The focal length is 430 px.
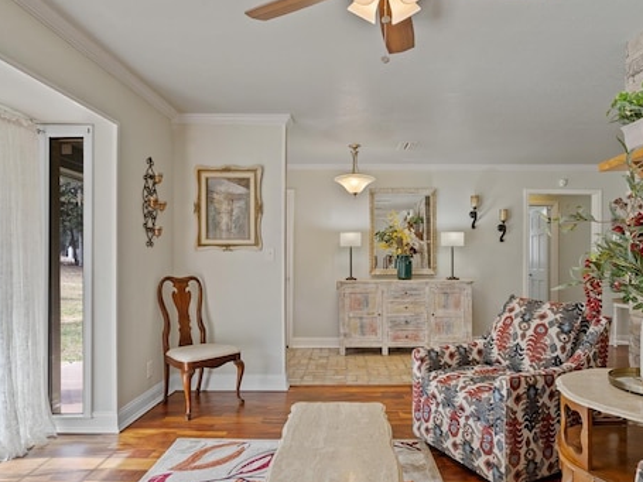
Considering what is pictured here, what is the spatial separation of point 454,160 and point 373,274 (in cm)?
182

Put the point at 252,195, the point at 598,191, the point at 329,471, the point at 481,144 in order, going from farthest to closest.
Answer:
1. the point at 598,191
2. the point at 481,144
3. the point at 252,195
4. the point at 329,471

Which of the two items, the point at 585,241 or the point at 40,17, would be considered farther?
the point at 585,241

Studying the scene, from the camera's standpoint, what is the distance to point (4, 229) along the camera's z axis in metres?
2.78

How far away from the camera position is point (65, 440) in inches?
117

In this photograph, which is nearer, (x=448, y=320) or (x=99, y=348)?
(x=99, y=348)

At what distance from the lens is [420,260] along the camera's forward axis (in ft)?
18.8

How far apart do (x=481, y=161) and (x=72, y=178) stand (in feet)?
14.9

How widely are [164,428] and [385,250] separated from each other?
3.51 metres

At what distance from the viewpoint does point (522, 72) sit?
2.87 meters

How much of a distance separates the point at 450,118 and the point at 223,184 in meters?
2.11

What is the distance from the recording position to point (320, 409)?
6.80 ft

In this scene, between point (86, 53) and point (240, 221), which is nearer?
point (86, 53)

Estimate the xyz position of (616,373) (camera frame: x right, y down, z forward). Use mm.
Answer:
(1268, 570, 1737)

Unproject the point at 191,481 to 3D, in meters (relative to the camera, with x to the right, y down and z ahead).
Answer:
(-0.70, 1.30, 2.36)

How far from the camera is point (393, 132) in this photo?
170 inches

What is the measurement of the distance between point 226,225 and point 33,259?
1.48 m

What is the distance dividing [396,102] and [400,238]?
2.44 m

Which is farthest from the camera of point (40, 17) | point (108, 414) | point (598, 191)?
point (598, 191)

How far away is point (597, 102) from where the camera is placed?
11.0ft

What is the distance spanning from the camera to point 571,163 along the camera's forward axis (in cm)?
553

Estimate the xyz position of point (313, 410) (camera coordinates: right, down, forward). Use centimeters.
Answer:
(-4, 82, 206)

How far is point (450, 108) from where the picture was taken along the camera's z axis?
359 centimetres
